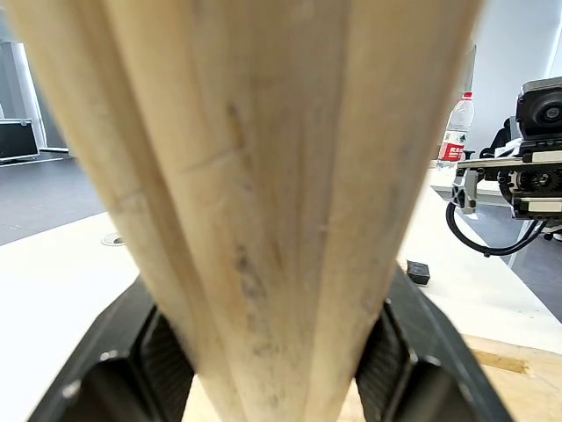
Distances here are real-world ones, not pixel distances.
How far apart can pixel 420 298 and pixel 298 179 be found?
4.6 cm

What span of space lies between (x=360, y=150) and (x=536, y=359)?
11.56 inches

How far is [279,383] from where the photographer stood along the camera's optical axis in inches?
2.59

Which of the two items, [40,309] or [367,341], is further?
[40,309]

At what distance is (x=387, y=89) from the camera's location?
3.3 cm

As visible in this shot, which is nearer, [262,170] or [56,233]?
[262,170]

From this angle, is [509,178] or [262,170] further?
[509,178]

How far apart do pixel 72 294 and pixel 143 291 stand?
0.299 meters

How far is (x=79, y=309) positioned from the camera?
10.49 inches

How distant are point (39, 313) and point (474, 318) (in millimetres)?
433

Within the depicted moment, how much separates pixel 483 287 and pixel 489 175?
0.581 ft

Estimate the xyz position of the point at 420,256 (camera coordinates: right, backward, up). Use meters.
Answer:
(0.209, -0.401, -0.047)

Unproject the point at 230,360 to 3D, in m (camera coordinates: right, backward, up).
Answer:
(-0.012, -0.063, -0.032)

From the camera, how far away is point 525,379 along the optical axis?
0.200 metres

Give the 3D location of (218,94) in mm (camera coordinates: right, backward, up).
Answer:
(-7, -31, 15)

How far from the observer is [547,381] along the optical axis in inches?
7.78

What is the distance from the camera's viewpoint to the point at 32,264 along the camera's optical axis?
0.342m

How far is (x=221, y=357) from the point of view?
6.3 cm

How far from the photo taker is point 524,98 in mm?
203

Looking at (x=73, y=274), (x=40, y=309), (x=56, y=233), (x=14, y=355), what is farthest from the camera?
(x=56, y=233)

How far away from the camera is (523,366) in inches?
8.33

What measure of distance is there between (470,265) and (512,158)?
0.722 feet

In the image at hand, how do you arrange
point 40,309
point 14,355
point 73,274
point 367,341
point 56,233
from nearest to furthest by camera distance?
point 367,341 < point 14,355 < point 40,309 < point 73,274 < point 56,233
